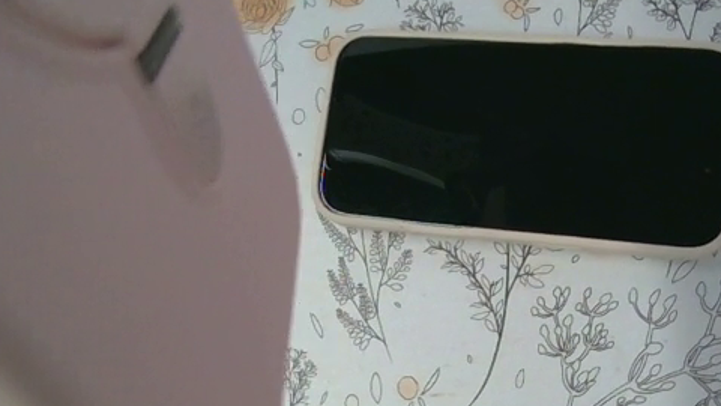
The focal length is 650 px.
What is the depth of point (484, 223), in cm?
23.0
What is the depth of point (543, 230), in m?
0.226
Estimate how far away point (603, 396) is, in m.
0.228
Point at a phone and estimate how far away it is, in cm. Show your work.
Location: (555, 142)
Endpoints: (521, 242), (536, 41)
Size in the image = sqrt((536 - 521)**2 + (242 - 41)**2) = 202 px
Real size ~ 7.3 cm
Distance = focal length * real size / size in the image = 650 * 7.3 / 202 = 23.5 cm
